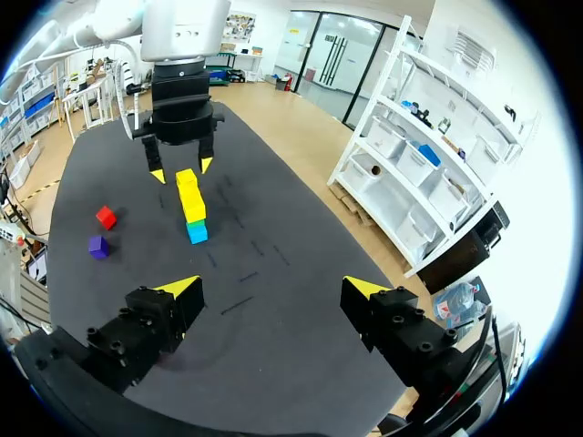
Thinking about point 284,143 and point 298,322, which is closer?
point 298,322

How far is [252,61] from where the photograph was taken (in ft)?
10.465

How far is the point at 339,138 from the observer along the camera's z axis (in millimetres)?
2550

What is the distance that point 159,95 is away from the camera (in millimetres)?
155

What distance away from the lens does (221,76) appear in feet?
9.723

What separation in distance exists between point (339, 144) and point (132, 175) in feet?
8.259

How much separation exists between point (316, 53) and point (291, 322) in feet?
13.545

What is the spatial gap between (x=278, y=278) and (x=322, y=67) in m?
3.888

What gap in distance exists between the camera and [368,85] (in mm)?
2408

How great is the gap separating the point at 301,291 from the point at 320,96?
3854 mm

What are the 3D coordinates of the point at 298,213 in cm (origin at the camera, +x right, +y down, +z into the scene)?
(4.3, 0.3, 43.1)

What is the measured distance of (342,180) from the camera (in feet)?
5.375

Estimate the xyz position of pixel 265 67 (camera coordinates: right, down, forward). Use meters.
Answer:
(-0.306, -3.250, 3.437)

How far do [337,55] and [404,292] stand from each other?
3851 mm

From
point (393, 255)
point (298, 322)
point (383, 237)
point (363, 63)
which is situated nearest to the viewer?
point (298, 322)

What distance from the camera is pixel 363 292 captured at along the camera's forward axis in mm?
84

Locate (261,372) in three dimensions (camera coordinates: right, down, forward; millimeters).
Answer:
(-25, 235, 207)

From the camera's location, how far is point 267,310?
0.278m

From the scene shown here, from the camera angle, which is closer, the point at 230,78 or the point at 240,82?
the point at 230,78

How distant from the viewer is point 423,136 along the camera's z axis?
121.7cm

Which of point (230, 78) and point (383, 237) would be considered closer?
point (383, 237)

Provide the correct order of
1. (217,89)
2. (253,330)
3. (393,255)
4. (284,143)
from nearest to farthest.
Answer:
1. (253,330)
2. (393,255)
3. (284,143)
4. (217,89)

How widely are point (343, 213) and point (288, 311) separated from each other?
141.4cm
